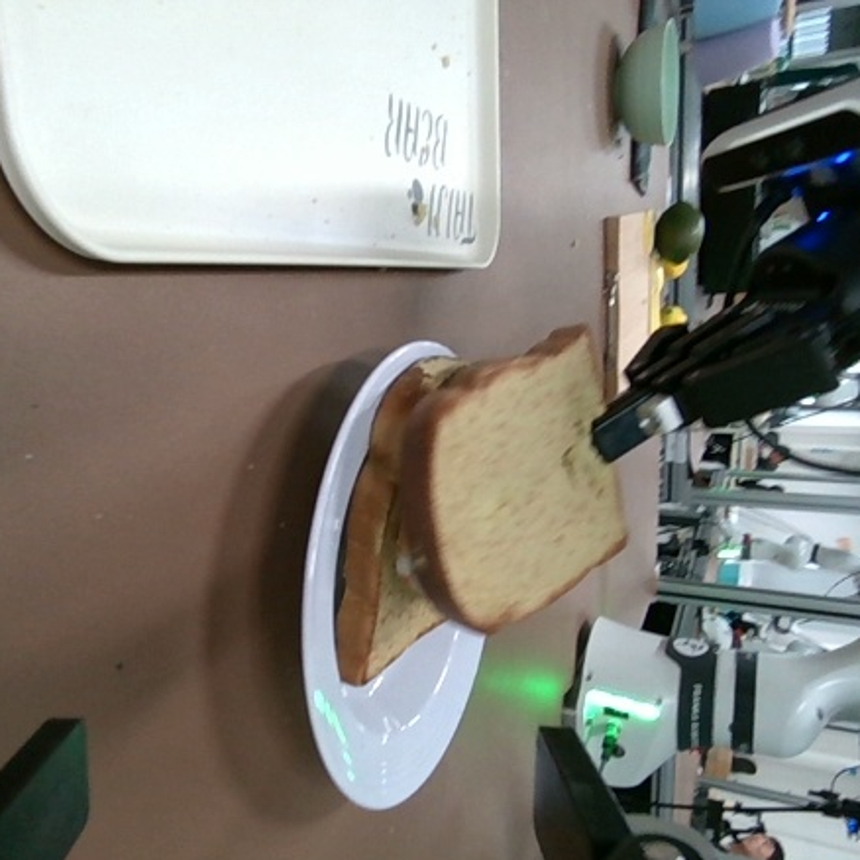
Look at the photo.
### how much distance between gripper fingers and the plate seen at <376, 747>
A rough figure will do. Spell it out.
Nineteen centimetres.

